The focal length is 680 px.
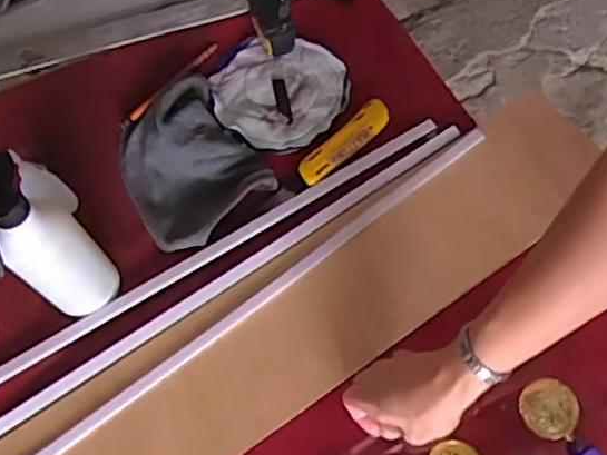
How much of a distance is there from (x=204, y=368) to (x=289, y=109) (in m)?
0.311

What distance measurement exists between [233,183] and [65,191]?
18.0 cm

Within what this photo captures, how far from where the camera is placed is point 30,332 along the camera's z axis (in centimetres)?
70.3

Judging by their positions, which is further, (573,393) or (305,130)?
(305,130)

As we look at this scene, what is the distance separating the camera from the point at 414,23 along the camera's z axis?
1771 mm

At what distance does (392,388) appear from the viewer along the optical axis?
21.56 inches

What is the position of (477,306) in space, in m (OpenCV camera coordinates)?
(0.172, 0.078, 0.670)

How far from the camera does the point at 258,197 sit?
2.426 feet

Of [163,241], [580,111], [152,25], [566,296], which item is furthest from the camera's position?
[580,111]

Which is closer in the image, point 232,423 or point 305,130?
point 232,423

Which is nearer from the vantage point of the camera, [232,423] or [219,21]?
[232,423]

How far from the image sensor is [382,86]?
789mm

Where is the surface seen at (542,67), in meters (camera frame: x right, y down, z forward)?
(0.599, -0.401, 1.676)

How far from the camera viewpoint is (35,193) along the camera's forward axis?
711 mm

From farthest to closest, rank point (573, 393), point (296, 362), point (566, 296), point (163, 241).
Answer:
point (163, 241) > point (296, 362) > point (573, 393) > point (566, 296)

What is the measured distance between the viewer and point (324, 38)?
824 millimetres

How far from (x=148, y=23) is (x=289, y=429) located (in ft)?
1.698

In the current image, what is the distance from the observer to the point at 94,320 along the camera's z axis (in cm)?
70.1

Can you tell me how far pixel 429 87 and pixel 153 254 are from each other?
364 millimetres

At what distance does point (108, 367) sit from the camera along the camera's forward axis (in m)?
0.675

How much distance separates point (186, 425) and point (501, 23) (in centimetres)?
143.8

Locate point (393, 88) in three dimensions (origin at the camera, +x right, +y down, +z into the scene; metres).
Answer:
(0.105, -0.161, 0.785)

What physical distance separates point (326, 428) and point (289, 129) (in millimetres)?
335
